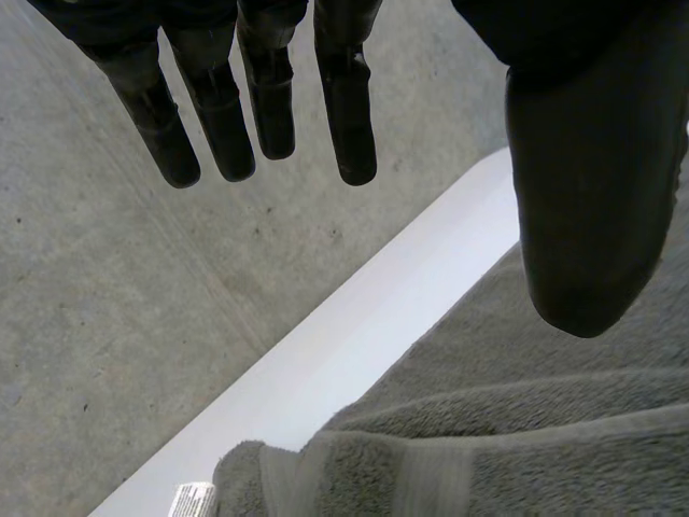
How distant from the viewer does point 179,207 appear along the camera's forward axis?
577mm

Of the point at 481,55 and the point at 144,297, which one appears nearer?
the point at 144,297

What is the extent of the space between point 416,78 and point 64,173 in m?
0.661

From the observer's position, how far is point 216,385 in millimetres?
577

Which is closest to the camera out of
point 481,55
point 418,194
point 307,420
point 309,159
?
point 307,420

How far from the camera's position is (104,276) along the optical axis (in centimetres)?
51.9

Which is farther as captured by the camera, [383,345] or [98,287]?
[98,287]

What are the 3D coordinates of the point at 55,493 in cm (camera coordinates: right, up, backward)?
(-32.3, -25.9, -46.7)

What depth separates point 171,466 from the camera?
47.1cm

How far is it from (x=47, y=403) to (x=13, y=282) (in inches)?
5.56

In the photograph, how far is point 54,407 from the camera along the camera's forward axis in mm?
476

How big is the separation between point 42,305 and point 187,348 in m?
0.173

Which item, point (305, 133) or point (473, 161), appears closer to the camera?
point (305, 133)

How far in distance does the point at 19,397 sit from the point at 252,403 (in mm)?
251

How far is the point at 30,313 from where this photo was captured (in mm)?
474

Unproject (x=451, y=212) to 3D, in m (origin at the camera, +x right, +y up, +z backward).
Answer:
(0.178, 0.083, -0.711)

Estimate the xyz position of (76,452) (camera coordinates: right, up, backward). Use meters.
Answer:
(-0.309, -0.220, -0.482)

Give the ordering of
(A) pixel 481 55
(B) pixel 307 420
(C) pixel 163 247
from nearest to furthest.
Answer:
1. (B) pixel 307 420
2. (C) pixel 163 247
3. (A) pixel 481 55

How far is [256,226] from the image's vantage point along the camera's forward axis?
0.636m

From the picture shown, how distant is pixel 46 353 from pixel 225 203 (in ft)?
0.943

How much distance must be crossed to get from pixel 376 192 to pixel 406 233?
93 millimetres

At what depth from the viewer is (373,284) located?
615 millimetres

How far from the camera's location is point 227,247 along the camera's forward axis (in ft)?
1.996
